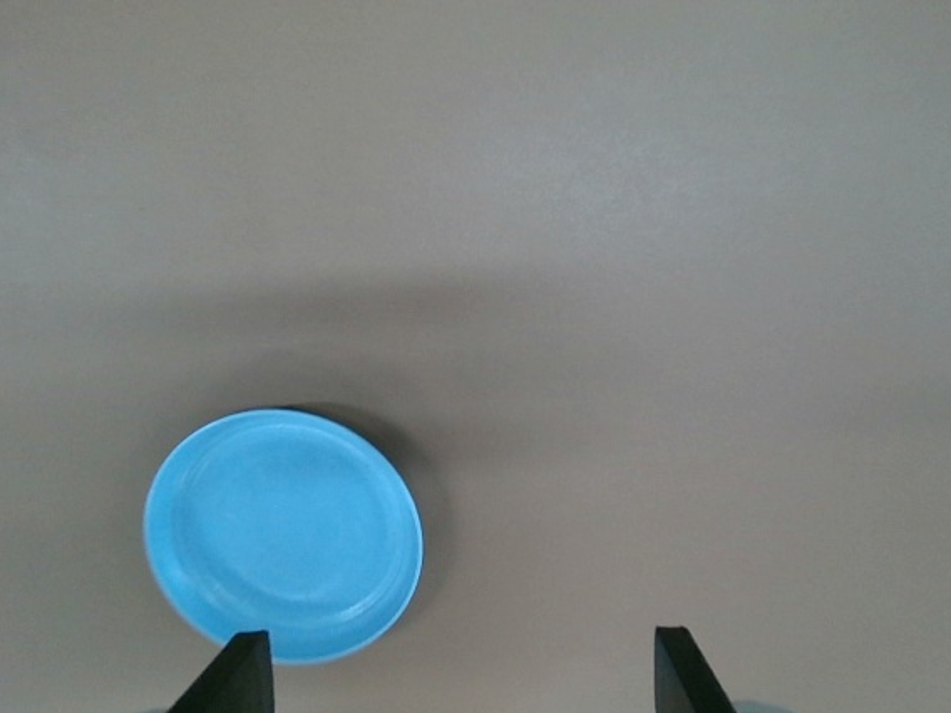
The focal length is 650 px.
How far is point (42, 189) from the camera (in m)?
0.42
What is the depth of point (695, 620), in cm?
50.0
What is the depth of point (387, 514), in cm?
47.2
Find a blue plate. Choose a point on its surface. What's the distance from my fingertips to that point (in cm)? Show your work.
Where the fingertips would meet: at (463, 640), depth ≈ 16.4 cm
Blue plate: at (285, 526), depth ≈ 47.9 cm
Forward = object depth - fingertip depth = 47.9 - 16.4 = 31.5 cm
Right of the fingertips ≈ -15.3 cm
Down from the fingertips ≈ 3.1 cm
Total distance = √(forward² + right² + down²) = √(31.5² + (-15.3)² + 3.1²) = 35.2 cm
